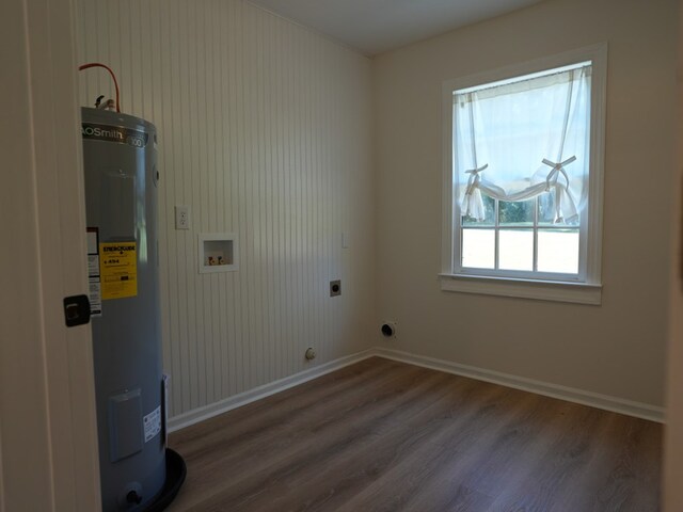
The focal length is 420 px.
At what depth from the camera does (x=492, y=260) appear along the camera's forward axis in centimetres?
321

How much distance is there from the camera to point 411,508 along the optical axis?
1746 millimetres

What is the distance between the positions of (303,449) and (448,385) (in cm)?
133

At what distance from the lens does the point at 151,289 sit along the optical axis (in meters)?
1.74

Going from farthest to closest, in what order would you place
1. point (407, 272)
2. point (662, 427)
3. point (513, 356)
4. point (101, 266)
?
point (407, 272), point (513, 356), point (662, 427), point (101, 266)

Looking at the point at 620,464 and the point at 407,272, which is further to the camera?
the point at 407,272

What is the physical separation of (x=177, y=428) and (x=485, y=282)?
233 centimetres

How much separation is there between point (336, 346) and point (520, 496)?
1889 millimetres

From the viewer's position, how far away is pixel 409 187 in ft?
11.7

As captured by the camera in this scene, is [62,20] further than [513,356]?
No

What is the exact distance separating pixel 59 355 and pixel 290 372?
7.25 ft

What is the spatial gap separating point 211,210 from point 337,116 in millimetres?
1439

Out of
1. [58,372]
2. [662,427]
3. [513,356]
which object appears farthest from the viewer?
[513,356]

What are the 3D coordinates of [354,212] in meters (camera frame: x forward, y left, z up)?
(3.63, -0.12, 0.38)

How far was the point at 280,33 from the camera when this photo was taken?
116 inches

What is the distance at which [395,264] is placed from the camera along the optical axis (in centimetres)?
371

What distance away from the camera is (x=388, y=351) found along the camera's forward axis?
12.4 feet

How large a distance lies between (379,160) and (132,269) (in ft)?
8.54

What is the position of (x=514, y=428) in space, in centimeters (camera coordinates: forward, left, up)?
(243, -101, -101)

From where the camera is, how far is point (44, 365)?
99 centimetres

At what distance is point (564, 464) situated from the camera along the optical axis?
6.76 feet

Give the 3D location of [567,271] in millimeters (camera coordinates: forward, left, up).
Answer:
(2852, -1547, -106)

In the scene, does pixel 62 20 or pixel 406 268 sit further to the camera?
pixel 406 268
